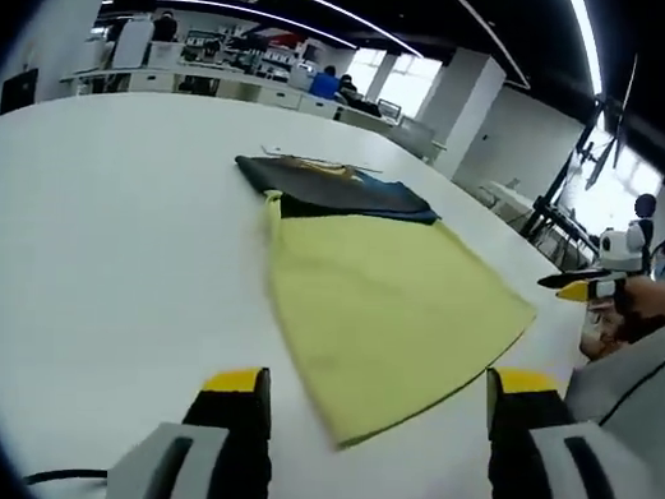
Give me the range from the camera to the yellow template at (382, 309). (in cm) The yellow template at (382, 309) sits about 23.3 cm away.
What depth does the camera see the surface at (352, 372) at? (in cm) 17.1 cm.
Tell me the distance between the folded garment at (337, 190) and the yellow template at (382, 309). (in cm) Estimated: 22.1 cm.
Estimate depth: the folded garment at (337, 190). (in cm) Around 39.9 cm.
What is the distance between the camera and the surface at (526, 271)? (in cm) Its depth is about 46.0 cm.
